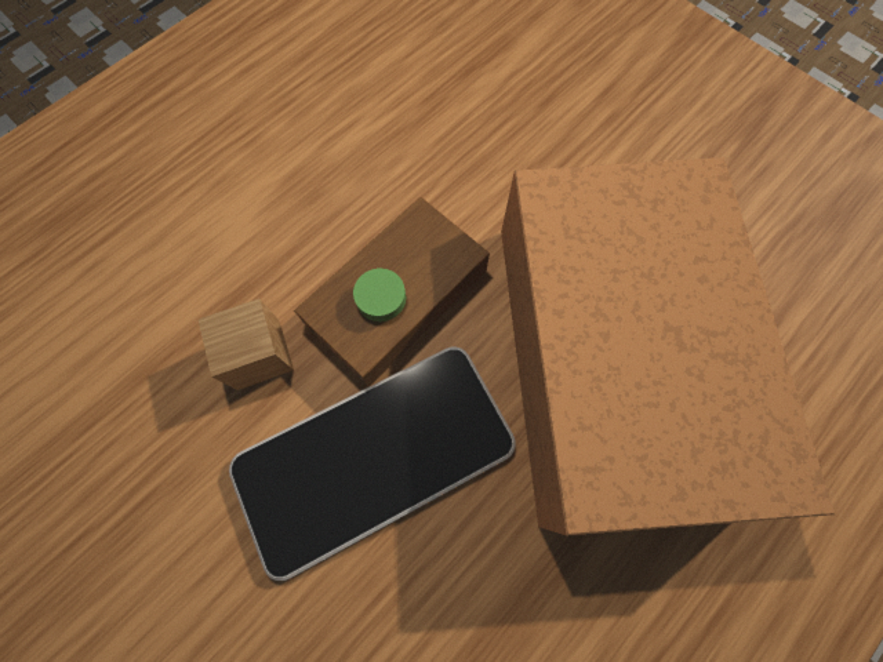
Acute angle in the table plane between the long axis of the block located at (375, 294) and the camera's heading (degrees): 44
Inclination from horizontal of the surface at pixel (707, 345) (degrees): 0
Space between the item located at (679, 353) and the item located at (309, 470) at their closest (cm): 0.8
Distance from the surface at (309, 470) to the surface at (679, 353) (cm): 20.3
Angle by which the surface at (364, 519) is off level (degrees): 0
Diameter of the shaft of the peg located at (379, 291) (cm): 2.9
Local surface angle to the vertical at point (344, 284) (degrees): 90
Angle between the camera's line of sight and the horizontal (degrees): 71
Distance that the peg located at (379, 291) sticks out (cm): 1.0
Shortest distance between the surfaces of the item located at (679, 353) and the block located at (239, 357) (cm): 13.8
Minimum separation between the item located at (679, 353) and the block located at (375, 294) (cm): 1.3
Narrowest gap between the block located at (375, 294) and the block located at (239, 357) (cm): 1.4
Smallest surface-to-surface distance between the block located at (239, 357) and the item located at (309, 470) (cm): 3.3
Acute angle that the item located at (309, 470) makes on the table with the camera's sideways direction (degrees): 28
